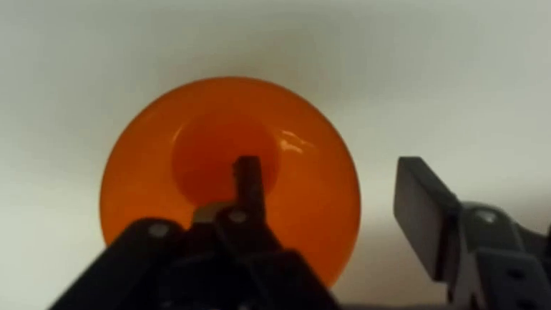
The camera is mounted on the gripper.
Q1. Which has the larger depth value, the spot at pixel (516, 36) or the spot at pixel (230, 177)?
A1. the spot at pixel (516, 36)

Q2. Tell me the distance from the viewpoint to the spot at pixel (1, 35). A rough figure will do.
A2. 22 centimetres

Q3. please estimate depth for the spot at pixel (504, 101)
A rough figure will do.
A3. 25 centimetres

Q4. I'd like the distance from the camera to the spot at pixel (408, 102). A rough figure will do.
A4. 24 centimetres

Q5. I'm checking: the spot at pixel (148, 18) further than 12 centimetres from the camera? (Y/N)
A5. Y

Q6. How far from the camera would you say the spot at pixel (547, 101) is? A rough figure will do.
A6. 25 centimetres

